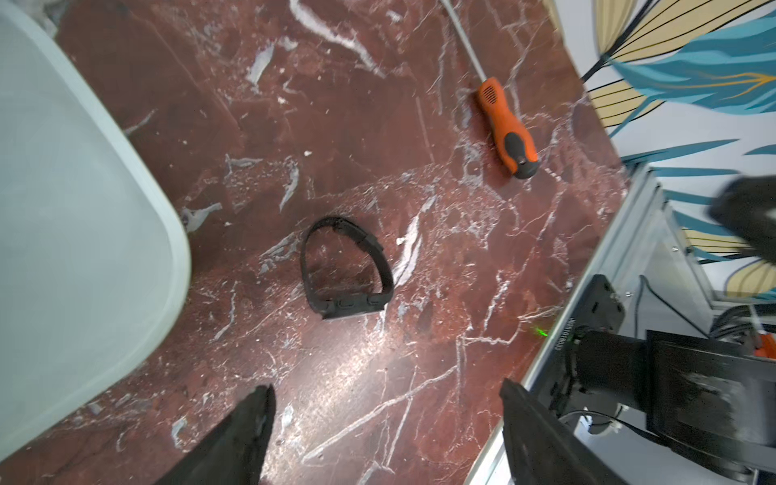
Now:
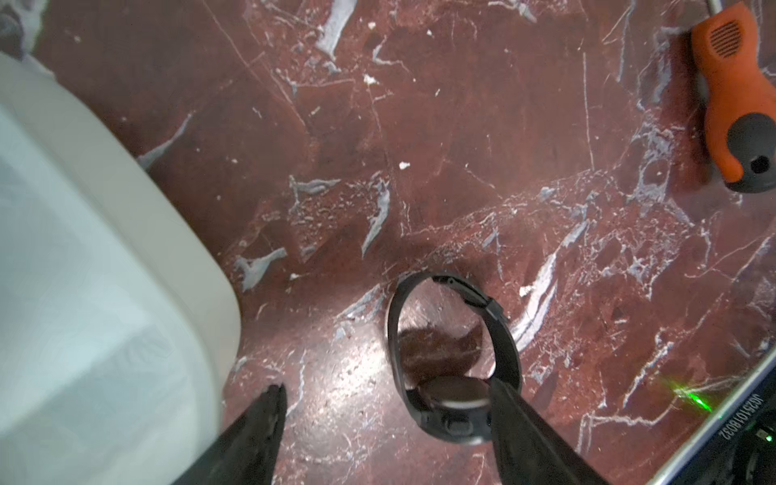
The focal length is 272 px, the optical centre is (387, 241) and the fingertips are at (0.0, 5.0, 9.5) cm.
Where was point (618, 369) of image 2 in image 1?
[475, 300]
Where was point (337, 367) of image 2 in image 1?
[262, 295]
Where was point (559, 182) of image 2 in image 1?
[413, 170]
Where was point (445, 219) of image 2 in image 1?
[339, 189]
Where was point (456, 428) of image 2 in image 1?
[345, 303]
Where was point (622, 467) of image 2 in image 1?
[494, 380]
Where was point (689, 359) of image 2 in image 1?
[523, 293]
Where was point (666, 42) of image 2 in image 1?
[464, 96]
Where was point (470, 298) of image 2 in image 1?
[355, 233]
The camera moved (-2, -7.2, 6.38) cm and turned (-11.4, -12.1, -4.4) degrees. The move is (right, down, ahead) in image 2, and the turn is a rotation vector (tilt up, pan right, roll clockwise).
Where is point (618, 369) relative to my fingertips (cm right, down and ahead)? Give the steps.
In image 1: (475, 300)
Lens distortion: small
Without the rotation = (475, 300) rotated by (11.4, 12.1, 4.4) degrees = (538, 257)
Parallax in y = 257 − 369 = -112 px
Pixels from centre = 257 − 241 = 16 px
Depth = (focal length × move down − pixels from centre × move ahead) ÷ parallax = (272 × (-7.2) − 16 × 6.38) ÷ (-112) = (-1958.4 − 102.08) ÷ (-112) = -2060.48 ÷ (-112) = 18.4 cm
Right of the camera ≈ 15.7 cm
Down from the camera ≈ 8.2 cm
From the fingertips = (right, down, depth) − fingertips = (15.7, 8.2, 18.4) − (0.0, 5.0, 9.5) = (15.7, 3.2, 8.9) cm
Would closing now pinch that exact spot? no
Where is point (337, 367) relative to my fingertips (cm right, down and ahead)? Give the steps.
In image 1: (262, 295)
Lens distortion: small
Without the rotation = (262, 295) rotated by (11.4, 12.1, 4.4) degrees = (326, 231)
Parallax in y = 231 − 367 = -136 px
Pixels from centre = 231 − 241 = -10 px
Depth = (focal length × move down − pixels from centre × move ahead) ÷ parallax = (272 × (-7.2) − (-10) × 6.38) ÷ (-136) = (-1958.4 − (-63.8)) ÷ (-136) = -1894.6 ÷ (-136) = 13.9 cm
Right of the camera ≈ -2.6 cm
Down from the camera ≈ 6.1 cm
From the fingertips = (right, down, depth) − fingertips = (-2.6, 6.1, 13.9) − (0.0, 5.0, 9.5) = (-2.6, 1.1, 4.4) cm
Would closing now pinch that exact spot? no
